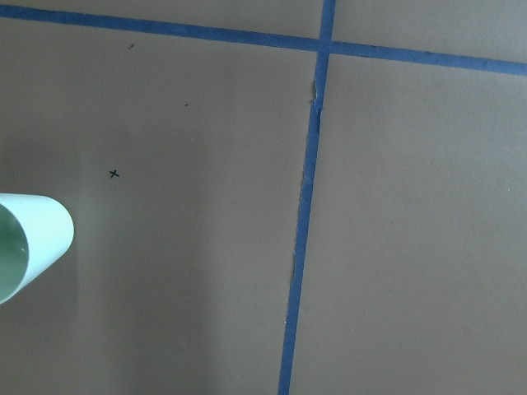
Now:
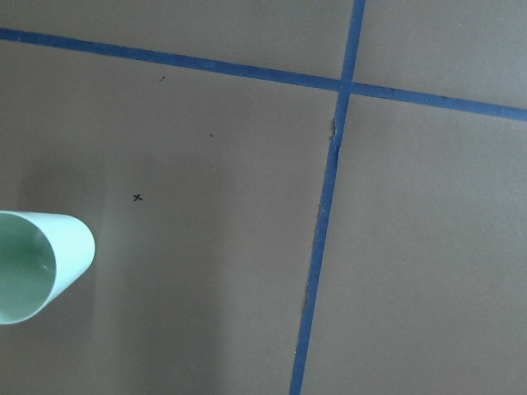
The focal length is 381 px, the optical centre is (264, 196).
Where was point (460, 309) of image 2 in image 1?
[450, 271]
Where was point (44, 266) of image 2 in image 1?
[22, 248]
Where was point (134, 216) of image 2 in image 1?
[112, 194]
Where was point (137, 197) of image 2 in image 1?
[114, 173]
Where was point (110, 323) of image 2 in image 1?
[96, 304]
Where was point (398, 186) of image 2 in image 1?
[383, 148]
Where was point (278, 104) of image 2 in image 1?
[255, 68]
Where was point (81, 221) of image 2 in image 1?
[56, 201]
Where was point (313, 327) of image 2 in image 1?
[302, 296]
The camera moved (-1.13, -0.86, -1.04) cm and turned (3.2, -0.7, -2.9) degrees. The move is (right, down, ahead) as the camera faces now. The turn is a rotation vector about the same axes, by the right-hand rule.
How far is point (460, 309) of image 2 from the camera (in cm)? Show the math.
Match in image 1: (450, 271)
Lens distortion: small
With the camera's turn undone = (450, 271) rotated by (-3.2, 0.7, 2.9) degrees = (454, 304)
Shift in x = 454 - 460 = -6 px, too small to triangulate
Depth: about 34.4 cm
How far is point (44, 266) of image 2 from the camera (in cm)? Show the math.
Match in image 1: (22, 248)
Lens distortion: small
With the camera's turn undone = (22, 248) rotated by (-3.2, 0.7, 2.9) degrees = (24, 257)
Shift in x = 24 - 44 = -20 px
Pixels from centre = 24 - 264 = -240 px
Depth = (focal length * move right - pixels from centre * move ahead) / shift = (381 * (-1.13) - (-240) * (-1.04)) / (-20) = (-430.53 - 249.6) / (-20) = -680.13 / (-20) = 34.0 cm
